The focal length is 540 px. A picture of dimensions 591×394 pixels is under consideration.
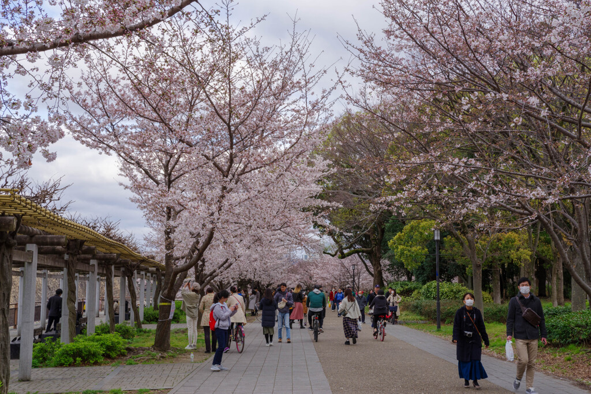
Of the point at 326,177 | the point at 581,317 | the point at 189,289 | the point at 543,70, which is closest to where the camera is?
the point at 543,70

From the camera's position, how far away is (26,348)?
9.85 metres

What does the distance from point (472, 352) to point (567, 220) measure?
10.5 metres

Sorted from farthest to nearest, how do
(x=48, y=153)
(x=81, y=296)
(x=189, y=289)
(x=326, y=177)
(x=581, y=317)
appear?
(x=81, y=296) > (x=326, y=177) > (x=189, y=289) > (x=581, y=317) > (x=48, y=153)

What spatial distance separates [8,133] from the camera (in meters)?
6.01

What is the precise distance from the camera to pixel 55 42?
5.98 meters

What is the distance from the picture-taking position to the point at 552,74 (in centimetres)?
1004

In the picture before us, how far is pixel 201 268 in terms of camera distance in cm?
2153

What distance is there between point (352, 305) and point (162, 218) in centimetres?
646

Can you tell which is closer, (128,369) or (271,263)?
(128,369)

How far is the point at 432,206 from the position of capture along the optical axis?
21406 mm

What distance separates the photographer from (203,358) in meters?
13.0

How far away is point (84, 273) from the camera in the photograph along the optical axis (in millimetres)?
22078

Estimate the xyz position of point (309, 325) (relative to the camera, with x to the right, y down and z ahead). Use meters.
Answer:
(0.63, 5.70, 23.88)

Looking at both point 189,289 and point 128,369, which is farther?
point 189,289

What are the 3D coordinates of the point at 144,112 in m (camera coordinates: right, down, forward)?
(-3.80, -2.14, 13.57)

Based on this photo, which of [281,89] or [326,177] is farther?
[326,177]

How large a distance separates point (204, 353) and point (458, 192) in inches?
338

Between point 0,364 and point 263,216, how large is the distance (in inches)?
367

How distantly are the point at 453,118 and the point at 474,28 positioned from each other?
5.66 ft

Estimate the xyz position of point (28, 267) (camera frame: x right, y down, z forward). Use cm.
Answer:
(-509, 134, 1027)

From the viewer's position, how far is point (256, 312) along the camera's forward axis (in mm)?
35156

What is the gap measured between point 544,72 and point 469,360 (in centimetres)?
525
